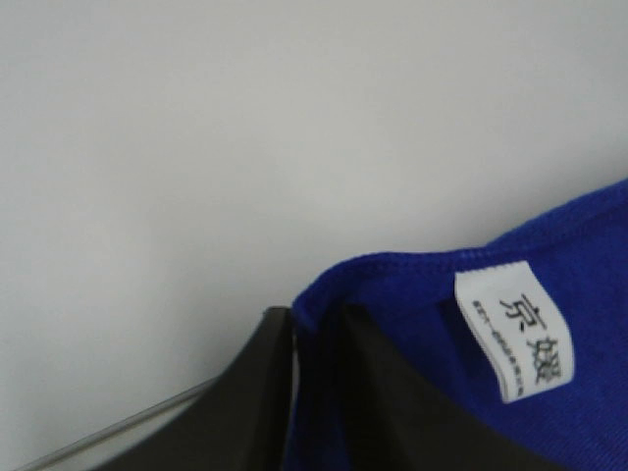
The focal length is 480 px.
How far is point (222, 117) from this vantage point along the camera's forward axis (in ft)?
0.859

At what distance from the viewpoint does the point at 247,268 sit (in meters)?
0.209

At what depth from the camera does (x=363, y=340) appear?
0.097 metres

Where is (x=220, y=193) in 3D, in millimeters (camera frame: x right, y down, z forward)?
(-44, -10, 232)

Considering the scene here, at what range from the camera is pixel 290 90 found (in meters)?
0.277

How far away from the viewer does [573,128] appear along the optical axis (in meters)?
0.268

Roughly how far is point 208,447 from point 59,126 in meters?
0.235

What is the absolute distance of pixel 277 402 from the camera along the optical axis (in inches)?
3.43

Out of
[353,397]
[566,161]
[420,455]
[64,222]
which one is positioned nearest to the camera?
[420,455]

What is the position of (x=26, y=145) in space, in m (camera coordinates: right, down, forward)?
(-0.142, -0.034, 0.244)

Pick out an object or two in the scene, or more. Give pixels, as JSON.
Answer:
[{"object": "tag", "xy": [514, 329]}]

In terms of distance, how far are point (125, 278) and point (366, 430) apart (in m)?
0.150

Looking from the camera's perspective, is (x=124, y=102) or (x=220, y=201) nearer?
(x=220, y=201)

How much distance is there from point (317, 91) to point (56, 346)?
18.1 centimetres

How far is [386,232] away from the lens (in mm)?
223

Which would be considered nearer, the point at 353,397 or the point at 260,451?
the point at 260,451

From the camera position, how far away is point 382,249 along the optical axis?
0.717 feet
